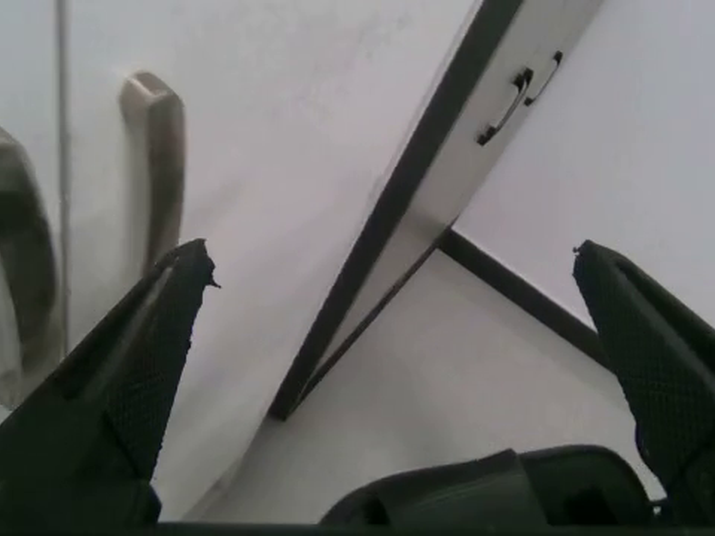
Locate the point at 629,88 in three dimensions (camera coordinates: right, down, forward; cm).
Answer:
(45.0, -29.8, 80.5)

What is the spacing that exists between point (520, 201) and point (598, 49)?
0.294m

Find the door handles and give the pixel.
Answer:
(157, 143)

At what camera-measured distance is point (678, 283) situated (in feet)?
2.998

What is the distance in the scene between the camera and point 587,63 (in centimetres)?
81.1

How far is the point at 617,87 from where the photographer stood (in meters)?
0.811

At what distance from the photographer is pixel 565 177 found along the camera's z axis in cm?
91.1

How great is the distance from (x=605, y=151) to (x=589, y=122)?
5.9cm

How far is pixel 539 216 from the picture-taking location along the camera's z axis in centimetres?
96.4

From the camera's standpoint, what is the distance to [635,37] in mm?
770

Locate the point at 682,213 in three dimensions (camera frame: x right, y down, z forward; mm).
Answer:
(573, -96, 852)

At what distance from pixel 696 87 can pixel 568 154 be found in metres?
0.210

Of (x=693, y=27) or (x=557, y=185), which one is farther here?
(x=557, y=185)

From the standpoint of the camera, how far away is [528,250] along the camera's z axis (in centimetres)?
102.0

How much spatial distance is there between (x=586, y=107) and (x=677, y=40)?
15.4 centimetres

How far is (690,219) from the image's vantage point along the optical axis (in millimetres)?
852
